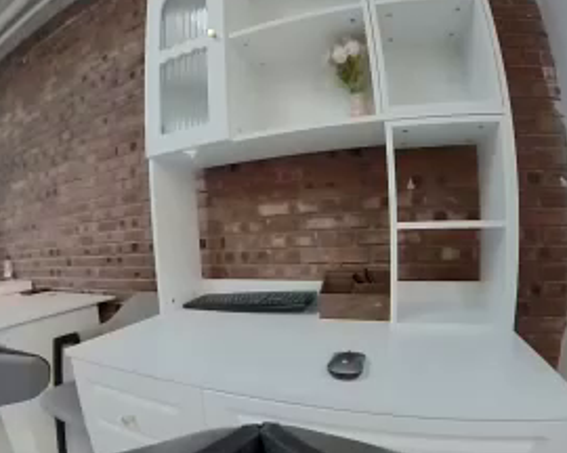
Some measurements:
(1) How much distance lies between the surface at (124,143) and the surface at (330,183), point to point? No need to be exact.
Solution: 100 centimeters
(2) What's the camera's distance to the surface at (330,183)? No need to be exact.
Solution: 111 centimeters
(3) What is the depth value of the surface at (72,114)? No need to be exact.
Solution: 156 centimeters
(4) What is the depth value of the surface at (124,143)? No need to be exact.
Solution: 142 centimeters
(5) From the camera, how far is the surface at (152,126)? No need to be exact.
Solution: 95 centimeters
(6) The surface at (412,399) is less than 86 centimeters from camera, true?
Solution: yes
